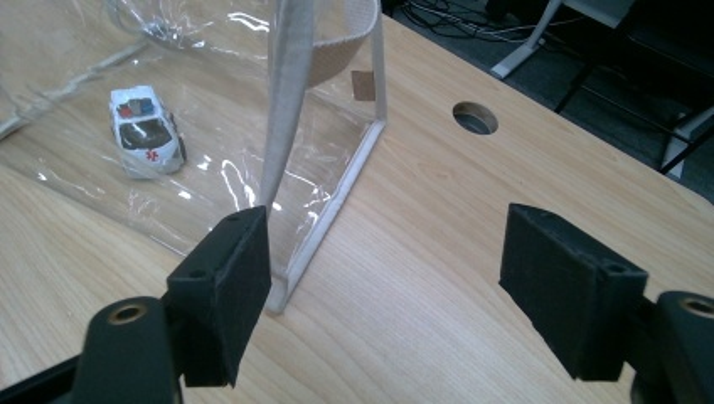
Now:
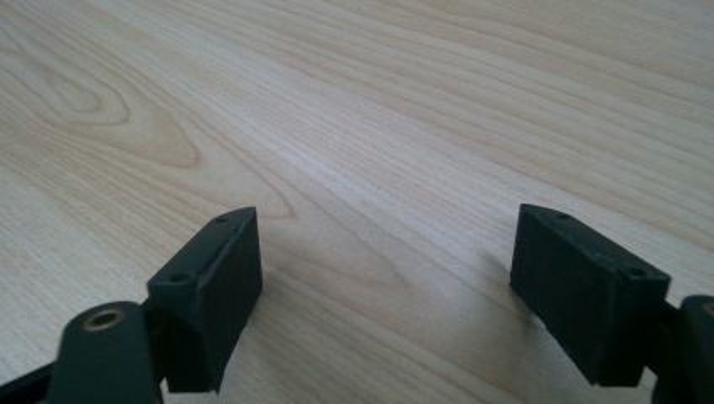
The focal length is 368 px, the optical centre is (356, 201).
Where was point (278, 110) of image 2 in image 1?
out of view
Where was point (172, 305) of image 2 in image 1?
on the gripper
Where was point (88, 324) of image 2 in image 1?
on the gripper
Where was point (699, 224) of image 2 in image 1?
out of view
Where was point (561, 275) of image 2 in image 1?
on the gripper
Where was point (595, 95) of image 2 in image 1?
out of view
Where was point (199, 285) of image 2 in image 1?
on the gripper
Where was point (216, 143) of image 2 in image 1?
out of view
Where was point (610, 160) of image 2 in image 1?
out of view
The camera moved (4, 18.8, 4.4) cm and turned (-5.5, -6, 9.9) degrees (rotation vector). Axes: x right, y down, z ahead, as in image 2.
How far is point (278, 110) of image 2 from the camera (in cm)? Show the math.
Same point in image 1: out of view, so can't triangulate
Estimated depth ~ 13.7 cm
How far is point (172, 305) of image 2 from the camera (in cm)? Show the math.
Same point in image 1: it moves with the camera, so can't triangulate
Estimated depth ~ 5.9 cm
